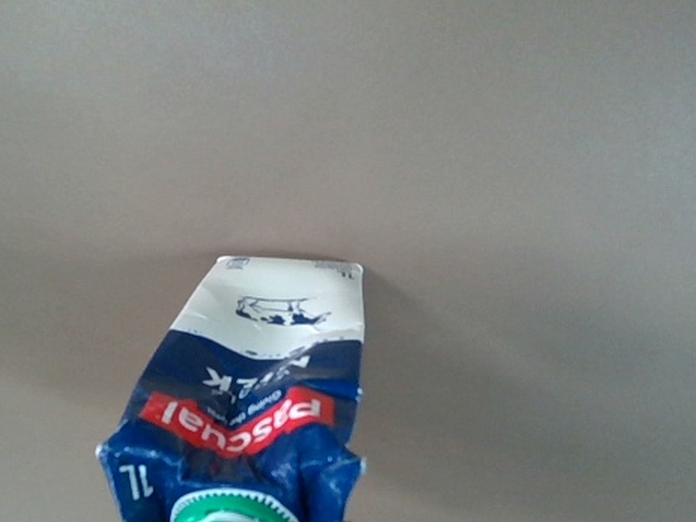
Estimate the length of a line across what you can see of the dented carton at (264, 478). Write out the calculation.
Actual span: about 5.5 cm
Edges: (107, 477), (356, 480)
Span in pixels = sqrt((356 - 107)^2 + (480 - 477)^2) = 249 px
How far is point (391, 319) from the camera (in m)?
0.314
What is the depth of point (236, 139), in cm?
28.8
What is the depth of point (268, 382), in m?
0.157
